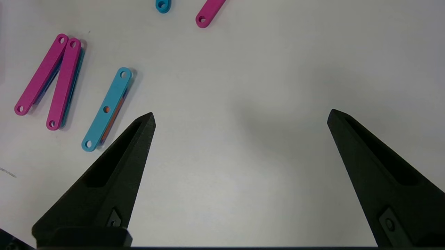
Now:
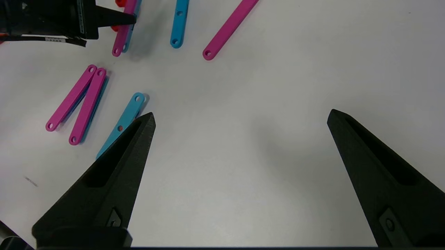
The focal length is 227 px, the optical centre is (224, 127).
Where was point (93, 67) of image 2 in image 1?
[63, 37]
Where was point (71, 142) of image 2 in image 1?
[49, 127]
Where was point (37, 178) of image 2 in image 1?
[15, 169]
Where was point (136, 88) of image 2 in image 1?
[119, 62]
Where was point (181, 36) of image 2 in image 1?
[169, 0]
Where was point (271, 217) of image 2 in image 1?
[280, 196]
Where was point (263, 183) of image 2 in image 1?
[270, 162]
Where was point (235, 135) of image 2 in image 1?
[238, 112]
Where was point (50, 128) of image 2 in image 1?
[20, 112]
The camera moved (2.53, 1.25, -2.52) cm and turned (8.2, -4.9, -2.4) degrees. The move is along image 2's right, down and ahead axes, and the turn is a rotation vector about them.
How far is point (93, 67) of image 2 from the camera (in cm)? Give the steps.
Match in image 1: (63, 37)
Lens distortion: small
With the camera's turn undone = (63, 37) rotated by (-8.2, 4.9, 2.4) degrees = (100, 71)
Shift in x = 100 − 93 = 7 px, too small to triangulate
Estimated depth ≈ 36.7 cm
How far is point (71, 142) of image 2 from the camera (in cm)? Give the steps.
Match in image 1: (49, 127)
Lens distortion: small
With the camera's turn undone = (49, 127) rotated by (-8.2, 4.9, 2.4) degrees = (76, 152)
Shift in y = 152 − 142 = 10 px
Pixels from centre = 152 − 127 = 25 px
Depth = (focal length × move down − pixels from centre × move ahead) ÷ shift = (227 × 1.25 − 25 × (-2.52)) ÷ 10 = (283.75 − (-63)) ÷ 10 = 346.75 ÷ 10 = 34.7 cm
